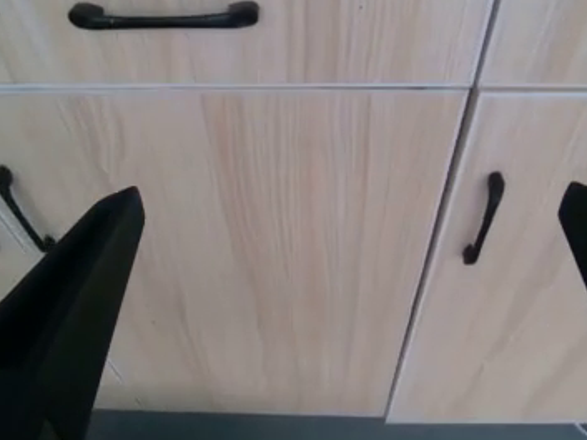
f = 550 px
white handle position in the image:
No white handle visible.
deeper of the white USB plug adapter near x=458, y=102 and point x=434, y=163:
No white USB plug adapter visible.
measured depth of point x=273, y=213:
21 inches.
range to point x=44, y=163:
19 inches.
closer to camera (the long handle near x=165, y=22 vs point x=275, y=319):
The long handle near x=165, y=22.
